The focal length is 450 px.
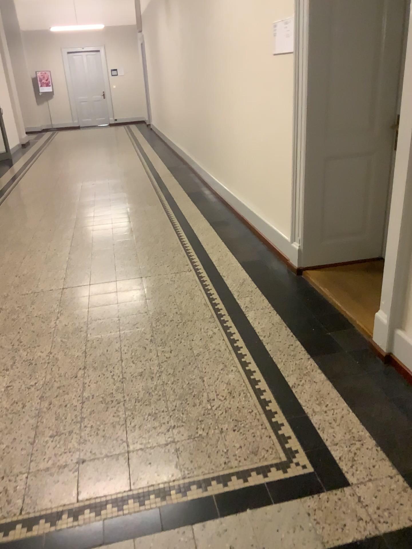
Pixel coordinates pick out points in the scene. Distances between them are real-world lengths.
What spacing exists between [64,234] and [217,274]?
6.50 ft

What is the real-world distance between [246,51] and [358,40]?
1308mm

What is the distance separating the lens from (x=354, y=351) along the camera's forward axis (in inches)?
98.0

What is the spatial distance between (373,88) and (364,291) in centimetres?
135

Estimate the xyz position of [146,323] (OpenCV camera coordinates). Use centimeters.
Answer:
(-38, 36, 292)

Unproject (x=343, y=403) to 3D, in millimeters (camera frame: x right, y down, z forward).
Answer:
(641, 625, 2107)

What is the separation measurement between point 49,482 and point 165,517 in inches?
19.7

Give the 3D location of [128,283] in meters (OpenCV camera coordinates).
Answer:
(-0.59, 0.11, 3.52)

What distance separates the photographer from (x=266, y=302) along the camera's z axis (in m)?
3.09

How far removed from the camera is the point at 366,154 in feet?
10.4

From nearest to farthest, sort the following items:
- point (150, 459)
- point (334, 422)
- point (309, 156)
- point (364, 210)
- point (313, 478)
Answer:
1. point (313, 478)
2. point (150, 459)
3. point (334, 422)
4. point (309, 156)
5. point (364, 210)

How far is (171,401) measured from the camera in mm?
2201

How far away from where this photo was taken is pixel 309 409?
6.84 feet

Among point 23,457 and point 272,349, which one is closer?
point 23,457

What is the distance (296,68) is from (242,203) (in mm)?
1898

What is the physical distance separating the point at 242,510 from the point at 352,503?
39 cm

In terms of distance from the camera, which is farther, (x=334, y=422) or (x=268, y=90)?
(x=268, y=90)

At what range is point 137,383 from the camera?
2340 millimetres

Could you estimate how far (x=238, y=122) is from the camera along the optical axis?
14.4ft

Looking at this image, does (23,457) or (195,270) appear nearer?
(23,457)

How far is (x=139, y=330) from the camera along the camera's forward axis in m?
2.85

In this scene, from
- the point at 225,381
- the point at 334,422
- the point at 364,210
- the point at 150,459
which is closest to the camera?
the point at 150,459

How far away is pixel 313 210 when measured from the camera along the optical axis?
3.23 m
